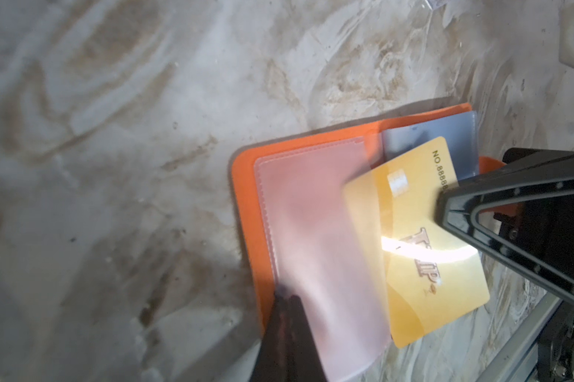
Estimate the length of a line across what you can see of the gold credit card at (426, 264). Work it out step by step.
True span ≈ 8.3 cm
Opposite edges: (392, 160), (446, 323)
Apparent span = sqrt((446 - 392)^2 + (323 - 160)^2) = 172 px
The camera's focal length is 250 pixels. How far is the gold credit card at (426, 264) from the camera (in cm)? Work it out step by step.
Distance = focal length * true span / apparent span = 250 * 8.3 / 172 = 12.1 cm
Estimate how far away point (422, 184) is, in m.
0.12
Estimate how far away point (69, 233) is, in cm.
6.6
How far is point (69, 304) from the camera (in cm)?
6.7
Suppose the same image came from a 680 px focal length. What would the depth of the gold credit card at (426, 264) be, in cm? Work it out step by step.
Distance = focal length * true span / apparent span = 680 * 8.3 / 172 = 32.8 cm
